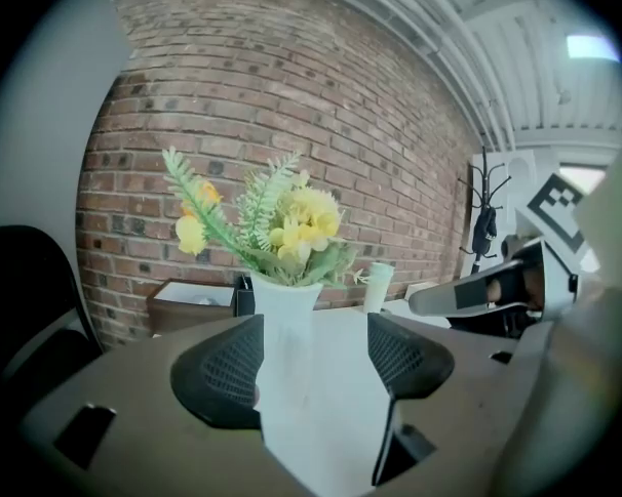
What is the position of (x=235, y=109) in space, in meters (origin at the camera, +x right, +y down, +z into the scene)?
(-0.209, -0.383, 0.310)

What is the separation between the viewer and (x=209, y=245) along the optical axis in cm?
37.2

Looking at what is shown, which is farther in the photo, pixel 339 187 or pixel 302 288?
pixel 339 187

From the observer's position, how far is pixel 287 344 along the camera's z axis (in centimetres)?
15.0

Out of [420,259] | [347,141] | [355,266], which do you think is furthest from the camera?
[420,259]

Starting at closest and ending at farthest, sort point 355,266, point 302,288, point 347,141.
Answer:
point 302,288
point 347,141
point 355,266

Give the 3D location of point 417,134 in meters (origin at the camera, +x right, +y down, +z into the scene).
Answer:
(0.547, -0.583, 0.587)

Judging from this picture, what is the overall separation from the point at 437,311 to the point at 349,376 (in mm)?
281

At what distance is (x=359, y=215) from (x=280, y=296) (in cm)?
47.6

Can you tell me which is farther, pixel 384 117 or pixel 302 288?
pixel 384 117

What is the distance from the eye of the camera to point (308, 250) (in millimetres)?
141

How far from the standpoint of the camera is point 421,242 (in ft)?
2.40

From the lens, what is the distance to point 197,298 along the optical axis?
336mm

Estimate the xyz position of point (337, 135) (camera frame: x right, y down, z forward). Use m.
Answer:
(0.087, -0.375, 0.439)

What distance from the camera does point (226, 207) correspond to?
36.9 centimetres

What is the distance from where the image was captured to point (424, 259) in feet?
2.55

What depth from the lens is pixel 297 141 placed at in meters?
0.40

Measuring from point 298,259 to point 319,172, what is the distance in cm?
39.5

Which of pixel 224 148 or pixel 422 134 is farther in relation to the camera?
pixel 422 134

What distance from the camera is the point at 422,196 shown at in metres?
0.67

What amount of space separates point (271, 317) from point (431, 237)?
0.98m

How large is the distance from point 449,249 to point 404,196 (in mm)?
716

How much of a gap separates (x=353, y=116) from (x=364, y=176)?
0.768 feet
